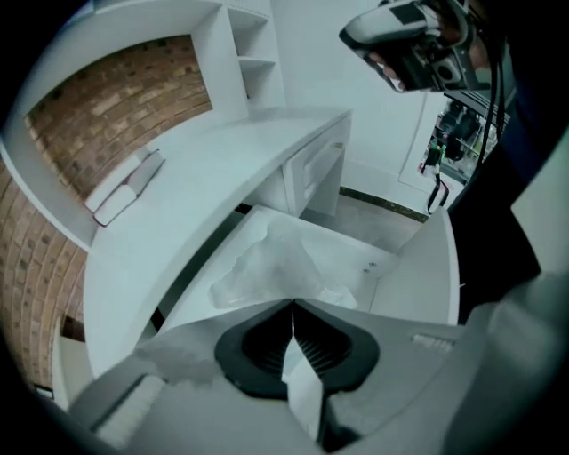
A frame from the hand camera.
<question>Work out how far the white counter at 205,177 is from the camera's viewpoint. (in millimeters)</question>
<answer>The camera is 151 millimeters from the white counter at 205,177.</answer>
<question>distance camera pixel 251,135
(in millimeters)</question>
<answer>That's 232 millimeters.</answer>
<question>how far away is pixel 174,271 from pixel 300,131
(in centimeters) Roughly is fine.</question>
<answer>About 27 centimeters.</answer>
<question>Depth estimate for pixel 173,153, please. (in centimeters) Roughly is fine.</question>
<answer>I'd say 29 centimeters.</answer>
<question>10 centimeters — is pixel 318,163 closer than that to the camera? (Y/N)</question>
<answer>N.</answer>
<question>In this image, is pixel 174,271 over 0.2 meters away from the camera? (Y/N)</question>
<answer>N.</answer>
